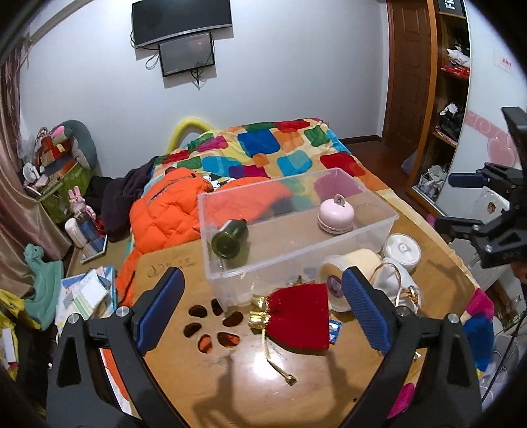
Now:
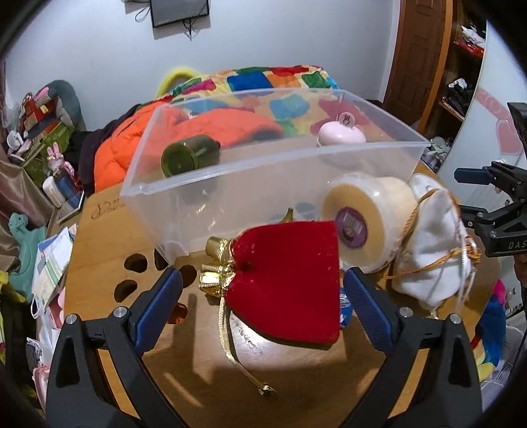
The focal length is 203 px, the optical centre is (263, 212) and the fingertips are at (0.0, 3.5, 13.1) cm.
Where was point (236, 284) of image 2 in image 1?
[271, 321]
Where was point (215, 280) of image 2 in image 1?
[259, 319]
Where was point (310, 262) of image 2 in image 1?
[312, 307]
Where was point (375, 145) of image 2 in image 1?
[355, 233]
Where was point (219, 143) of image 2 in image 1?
[245, 220]
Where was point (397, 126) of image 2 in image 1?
[376, 202]
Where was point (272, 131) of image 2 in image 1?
[283, 199]
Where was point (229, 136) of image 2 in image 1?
[252, 212]
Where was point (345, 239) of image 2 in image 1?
[332, 292]
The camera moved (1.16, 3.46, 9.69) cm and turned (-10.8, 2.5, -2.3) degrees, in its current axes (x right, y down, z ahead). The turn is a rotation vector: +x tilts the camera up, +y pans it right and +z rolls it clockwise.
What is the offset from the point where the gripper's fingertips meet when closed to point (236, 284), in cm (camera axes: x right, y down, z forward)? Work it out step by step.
Same point in image 1: (271, 321)
Lens distortion: noticeable, but triangulation still works here
Without the rotation = (271, 321) rotated by (10.8, -2.5, 2.3) degrees = (259, 276)
Disparity in x = 259 - 236 = 23 px
Pixels from centre = 259 - 263 = -4 px
Depth = (focal length · move right - pixels from centre · move ahead) / disparity = (203 · 1.16 - (-4) · 9.69) / 23 = (235.48 - (-38.76)) / 23 = 274.24 / 23 = 11.9 cm
Right of the camera ≈ -1.7 cm
Down from the camera ≈ 4.5 cm
Offset = (right, down, depth) - fingertips = (-1.7, 4.5, 11.9) - (0.0, 3.5, 13.1) = (-1.7, 1.0, -1.2) cm
Between the fingers? yes
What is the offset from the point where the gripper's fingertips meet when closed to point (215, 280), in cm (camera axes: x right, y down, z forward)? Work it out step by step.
Same point in image 1: (259, 319)
Lens distortion: noticeable, but triangulation still works here
Without the rotation = (259, 319) rotated by (10.8, -2.5, 2.3) degrees = (247, 274)
Disparity in x = 247 - 215 = 32 px
Pixels from centre = 247 - 263 = -16 px
Depth = (focal length · move right - pixels from centre · move ahead) / disparity = (203 · 1.16 - (-16) · 9.69) / 32 = (235.48 - (-155.04)) / 32 = 390.52 / 32 = 12.2 cm
Right of the camera ≈ -3.1 cm
Down from the camera ≈ 4.3 cm
Offset = (right, down, depth) - fingertips = (-3.1, 4.3, 12.2) - (0.0, 3.5, 13.1) = (-3.1, 0.8, -0.9) cm
Between the fingers? maybe
